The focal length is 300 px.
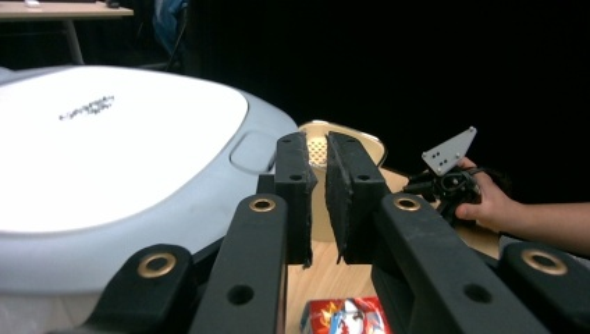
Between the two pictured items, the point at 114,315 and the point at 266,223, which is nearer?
the point at 114,315

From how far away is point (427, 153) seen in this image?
462 millimetres

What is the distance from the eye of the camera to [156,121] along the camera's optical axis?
165mm

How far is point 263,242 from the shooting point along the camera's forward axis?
63mm

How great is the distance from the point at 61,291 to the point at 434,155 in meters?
0.468

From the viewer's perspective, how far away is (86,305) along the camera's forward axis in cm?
9.3

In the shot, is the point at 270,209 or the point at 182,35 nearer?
the point at 270,209

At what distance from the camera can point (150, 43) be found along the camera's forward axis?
208.3cm

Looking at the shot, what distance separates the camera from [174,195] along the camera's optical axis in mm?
118

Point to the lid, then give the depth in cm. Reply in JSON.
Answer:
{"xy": [105, 152], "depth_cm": 13.6}

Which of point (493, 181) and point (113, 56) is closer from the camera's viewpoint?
point (493, 181)

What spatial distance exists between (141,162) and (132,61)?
2037 millimetres

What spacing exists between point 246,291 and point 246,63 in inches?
60.49

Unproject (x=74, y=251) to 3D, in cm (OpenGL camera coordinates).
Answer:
(-6.9, -2.7, -9.3)

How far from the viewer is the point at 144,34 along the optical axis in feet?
6.711

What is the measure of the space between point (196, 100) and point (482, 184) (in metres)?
0.439

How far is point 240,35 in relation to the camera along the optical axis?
1.462 metres

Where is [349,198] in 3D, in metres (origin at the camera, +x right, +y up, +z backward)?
(0.016, -0.009, -0.085)
